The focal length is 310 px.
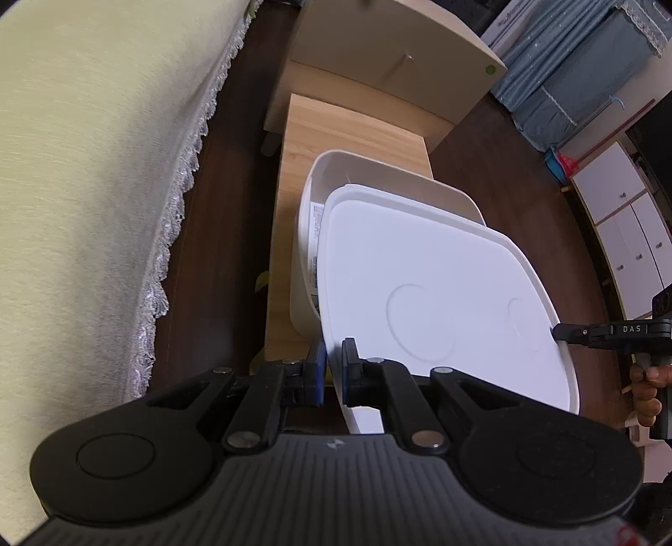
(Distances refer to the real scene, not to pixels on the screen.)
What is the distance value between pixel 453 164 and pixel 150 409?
1.27 meters

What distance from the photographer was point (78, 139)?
15.5cm

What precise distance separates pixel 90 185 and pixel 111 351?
0.408ft

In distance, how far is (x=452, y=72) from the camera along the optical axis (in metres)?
0.49

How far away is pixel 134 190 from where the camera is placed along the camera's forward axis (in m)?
0.22

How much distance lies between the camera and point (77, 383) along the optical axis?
13.2 centimetres

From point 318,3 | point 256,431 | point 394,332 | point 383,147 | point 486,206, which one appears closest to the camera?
point 256,431

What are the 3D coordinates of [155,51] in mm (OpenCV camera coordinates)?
(-181, -224, 220)

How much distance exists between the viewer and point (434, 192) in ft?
1.43

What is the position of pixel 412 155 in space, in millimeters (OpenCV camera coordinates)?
(160, -245, 617)

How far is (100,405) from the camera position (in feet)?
0.52

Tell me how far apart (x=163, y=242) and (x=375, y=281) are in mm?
296

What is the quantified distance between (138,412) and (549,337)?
33.0cm

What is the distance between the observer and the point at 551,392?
21.3cm

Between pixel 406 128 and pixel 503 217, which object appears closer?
pixel 406 128

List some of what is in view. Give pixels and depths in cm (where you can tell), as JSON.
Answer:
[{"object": "small wooden table", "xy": [349, 126], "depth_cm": 57.3}, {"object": "white storage box", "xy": [307, 235]}, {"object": "beige bedside cabinet", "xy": [391, 55], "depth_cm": 47.0}, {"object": "flat white lid", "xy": [441, 294]}]

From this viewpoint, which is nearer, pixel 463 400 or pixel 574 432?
pixel 574 432

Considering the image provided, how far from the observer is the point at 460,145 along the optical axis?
1243mm
